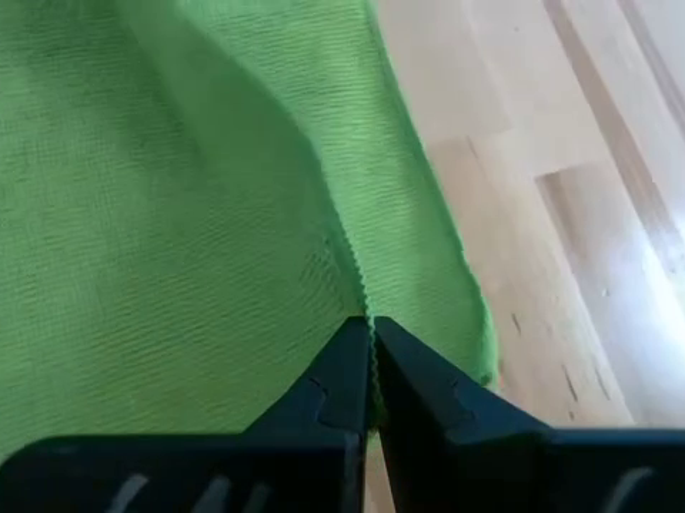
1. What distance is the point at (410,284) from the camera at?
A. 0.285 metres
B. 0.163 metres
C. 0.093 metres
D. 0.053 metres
B
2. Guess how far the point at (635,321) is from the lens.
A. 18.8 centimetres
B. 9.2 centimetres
A
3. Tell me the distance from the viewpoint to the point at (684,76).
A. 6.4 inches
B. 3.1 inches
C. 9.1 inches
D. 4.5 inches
C
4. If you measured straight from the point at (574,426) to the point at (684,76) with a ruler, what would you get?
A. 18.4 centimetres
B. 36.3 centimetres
A
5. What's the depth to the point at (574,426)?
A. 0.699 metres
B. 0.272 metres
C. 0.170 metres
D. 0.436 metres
C
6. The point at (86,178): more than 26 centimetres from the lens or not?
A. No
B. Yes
A
